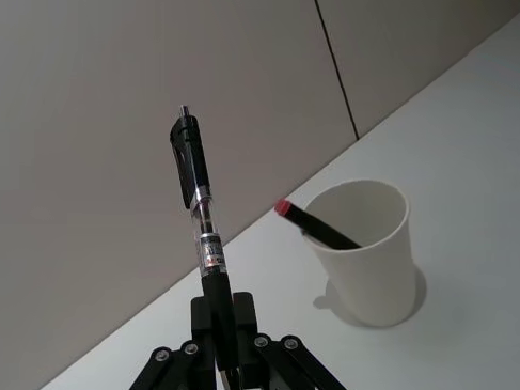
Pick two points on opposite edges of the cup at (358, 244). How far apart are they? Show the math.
Real size ~ 12.9 cm
Edge pixels: (353, 181), (366, 324)
Size in the image = sqrt((366 - 353)**2 + (324 - 181)**2) = 144 px
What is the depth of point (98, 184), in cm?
46.9
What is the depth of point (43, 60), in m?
0.412
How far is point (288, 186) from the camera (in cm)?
59.3
